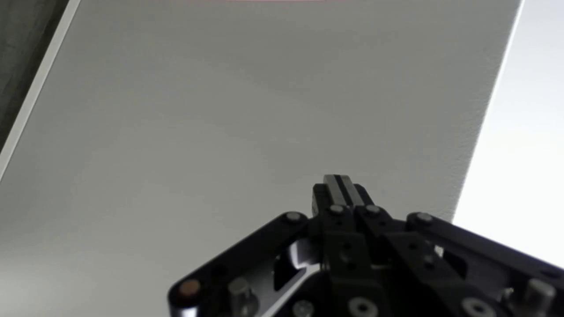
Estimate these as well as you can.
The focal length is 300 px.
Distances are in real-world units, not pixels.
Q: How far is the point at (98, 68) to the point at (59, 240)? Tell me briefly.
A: Estimated: 10.2 inches.
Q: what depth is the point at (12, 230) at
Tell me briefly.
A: Somewhere near 17.9 inches.
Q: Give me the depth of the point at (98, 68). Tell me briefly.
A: 18.2 inches or so.
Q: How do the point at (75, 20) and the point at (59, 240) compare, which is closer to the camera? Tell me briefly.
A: The point at (59, 240), it seems.
